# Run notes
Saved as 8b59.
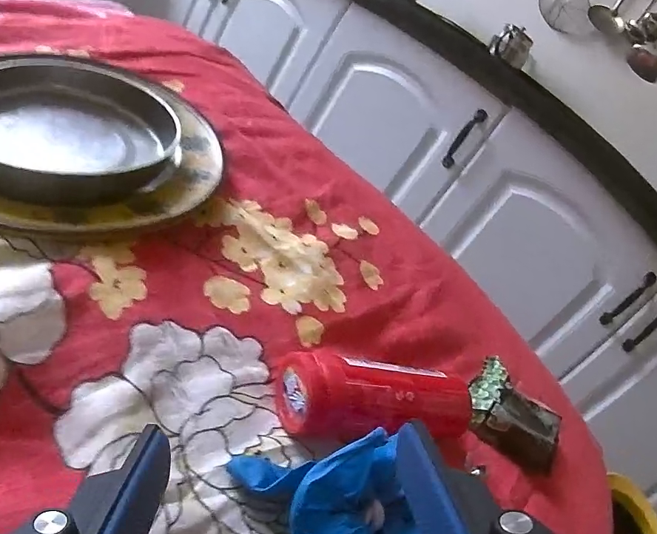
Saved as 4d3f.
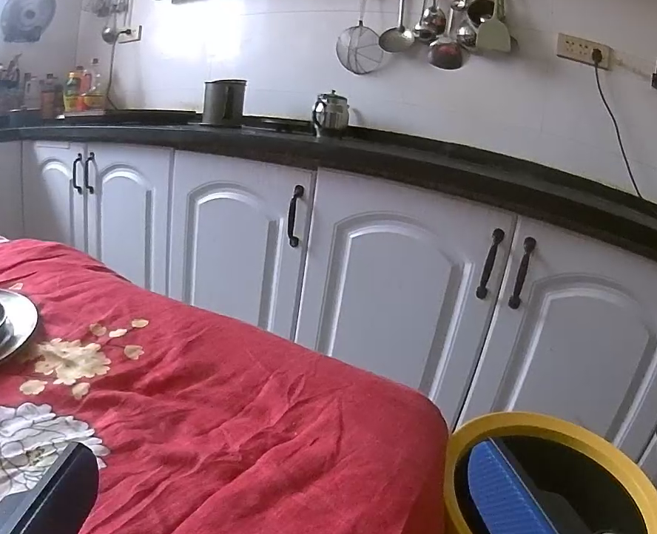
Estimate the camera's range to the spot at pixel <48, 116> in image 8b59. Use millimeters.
The camera is 226 mm from the spot at pixel <48, 116> in image 8b59.
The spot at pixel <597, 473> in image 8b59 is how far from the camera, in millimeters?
272 mm.
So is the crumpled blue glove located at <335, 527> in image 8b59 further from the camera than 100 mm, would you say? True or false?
True
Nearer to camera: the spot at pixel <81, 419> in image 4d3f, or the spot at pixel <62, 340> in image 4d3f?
the spot at pixel <81, 419> in image 4d3f
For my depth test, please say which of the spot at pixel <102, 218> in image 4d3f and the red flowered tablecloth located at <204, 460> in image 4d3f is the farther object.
It would be the spot at pixel <102, 218> in image 4d3f.
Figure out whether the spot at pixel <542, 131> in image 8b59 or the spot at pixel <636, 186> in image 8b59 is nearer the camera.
the spot at pixel <636, 186> in image 8b59
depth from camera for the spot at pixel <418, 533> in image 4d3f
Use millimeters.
250 mm or so.
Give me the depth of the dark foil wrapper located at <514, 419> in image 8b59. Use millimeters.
Approximately 228 mm.
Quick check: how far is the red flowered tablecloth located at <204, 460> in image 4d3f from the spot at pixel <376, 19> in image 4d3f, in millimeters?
Close to 1393 mm.
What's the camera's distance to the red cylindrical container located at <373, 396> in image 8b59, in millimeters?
About 171 mm from the camera.
